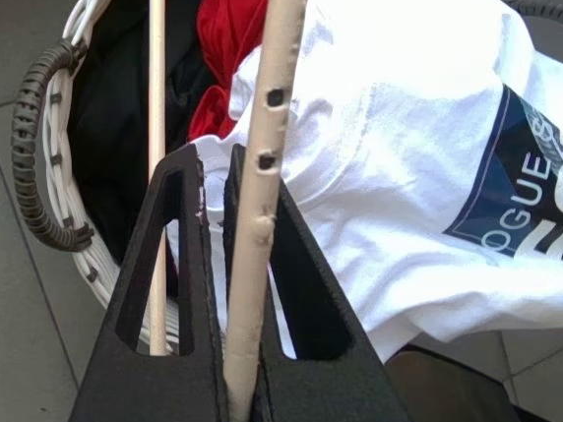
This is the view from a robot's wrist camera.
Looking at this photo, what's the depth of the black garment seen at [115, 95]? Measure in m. approx. 0.422 m
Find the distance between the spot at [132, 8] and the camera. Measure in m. approx. 0.441 m
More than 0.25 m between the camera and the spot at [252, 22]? yes
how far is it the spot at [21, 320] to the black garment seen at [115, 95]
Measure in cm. approx. 37.1 cm
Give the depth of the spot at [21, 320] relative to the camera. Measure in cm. approx. 67.9 cm
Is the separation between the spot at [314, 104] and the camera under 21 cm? no
